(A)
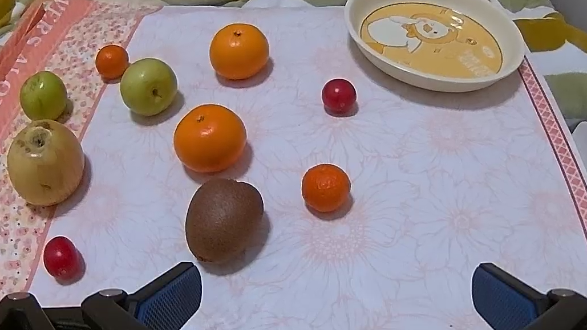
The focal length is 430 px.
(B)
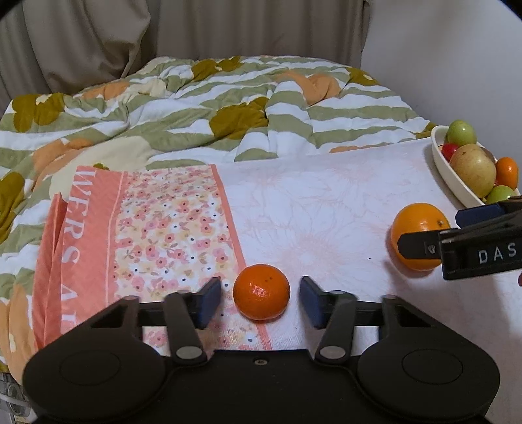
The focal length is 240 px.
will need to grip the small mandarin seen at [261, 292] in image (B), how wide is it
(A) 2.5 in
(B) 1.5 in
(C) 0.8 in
B
